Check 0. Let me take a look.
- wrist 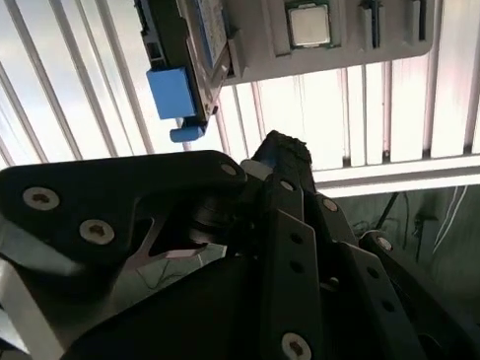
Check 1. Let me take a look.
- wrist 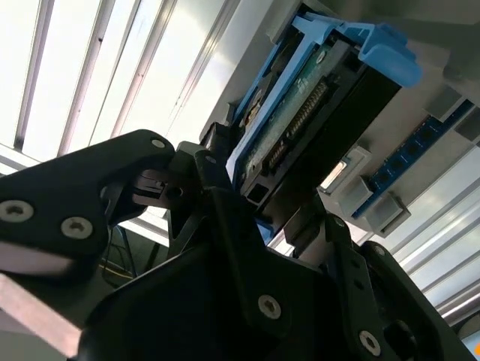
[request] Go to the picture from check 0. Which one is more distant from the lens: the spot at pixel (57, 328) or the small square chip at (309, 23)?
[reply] The small square chip at (309, 23) sits farther back.
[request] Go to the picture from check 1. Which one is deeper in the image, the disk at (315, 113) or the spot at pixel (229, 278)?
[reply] My answer is the disk at (315, 113).
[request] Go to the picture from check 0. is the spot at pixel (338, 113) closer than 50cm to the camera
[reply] yes
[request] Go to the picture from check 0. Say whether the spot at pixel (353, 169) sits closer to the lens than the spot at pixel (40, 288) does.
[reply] no
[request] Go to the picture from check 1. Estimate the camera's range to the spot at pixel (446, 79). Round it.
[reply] Looks like 11cm.
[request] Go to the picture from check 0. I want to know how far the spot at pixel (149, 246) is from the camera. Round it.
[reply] Approximately 10cm.
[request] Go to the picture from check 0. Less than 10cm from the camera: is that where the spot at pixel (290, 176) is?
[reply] no
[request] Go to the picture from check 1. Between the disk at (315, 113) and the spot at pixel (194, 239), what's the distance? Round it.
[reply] Best guess: 6cm.
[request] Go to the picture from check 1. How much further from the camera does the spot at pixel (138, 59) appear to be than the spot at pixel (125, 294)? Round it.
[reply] Approximately 18cm.
